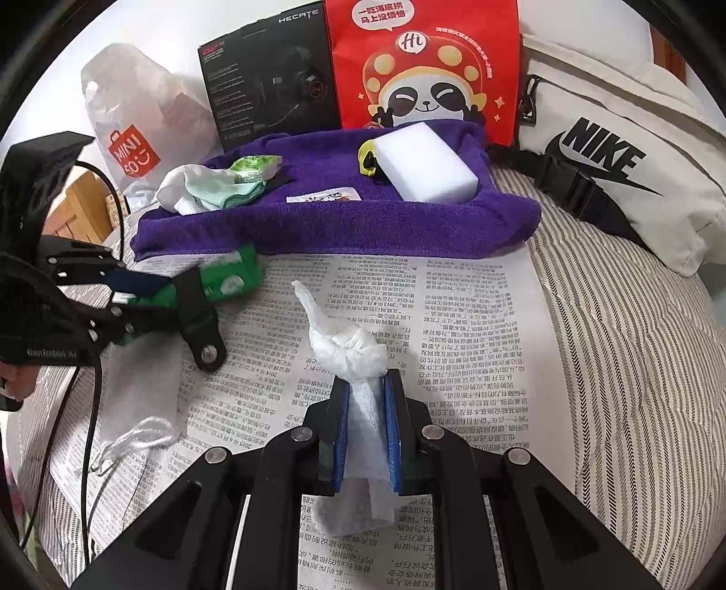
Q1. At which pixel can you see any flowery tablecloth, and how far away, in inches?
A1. No flowery tablecloth in view

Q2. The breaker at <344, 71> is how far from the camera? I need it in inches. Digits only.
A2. Not visible

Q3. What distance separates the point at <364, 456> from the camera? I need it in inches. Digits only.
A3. 3.8

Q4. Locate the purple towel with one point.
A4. <336, 227>

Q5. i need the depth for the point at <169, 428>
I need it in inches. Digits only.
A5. 4.5

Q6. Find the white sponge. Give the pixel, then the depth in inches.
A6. <427, 164>, 7.2 inches

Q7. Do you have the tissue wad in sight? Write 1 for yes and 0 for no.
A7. 1

